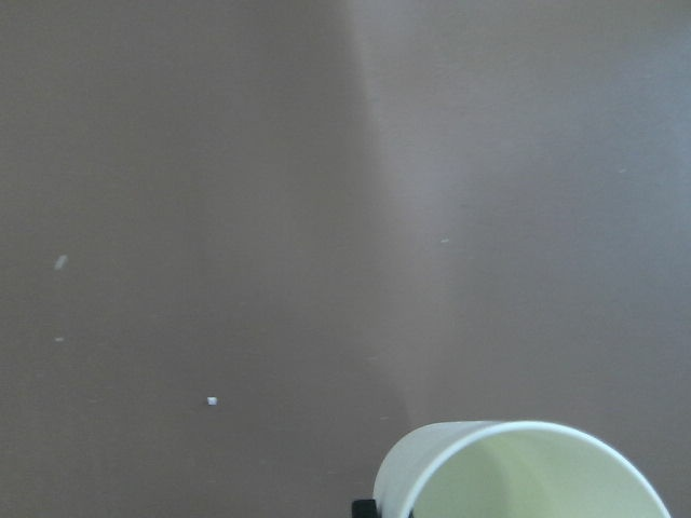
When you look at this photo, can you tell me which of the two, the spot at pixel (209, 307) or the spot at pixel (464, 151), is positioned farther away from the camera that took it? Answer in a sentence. From the camera's viewpoint, the farther of the spot at pixel (209, 307) and the spot at pixel (464, 151) is the spot at pixel (464, 151).
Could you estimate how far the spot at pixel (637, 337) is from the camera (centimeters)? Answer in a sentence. The scene depth at the spot at pixel (637, 337) is 27 centimeters.
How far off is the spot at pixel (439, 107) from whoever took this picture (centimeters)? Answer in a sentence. In camera coordinates, the spot at pixel (439, 107) has a depth of 29 centimeters.
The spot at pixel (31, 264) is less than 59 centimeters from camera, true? Yes.
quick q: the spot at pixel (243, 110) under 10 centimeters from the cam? No.
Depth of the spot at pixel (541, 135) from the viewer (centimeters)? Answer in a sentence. In this image, the depth of the spot at pixel (541, 135) is roughly 30 centimeters.
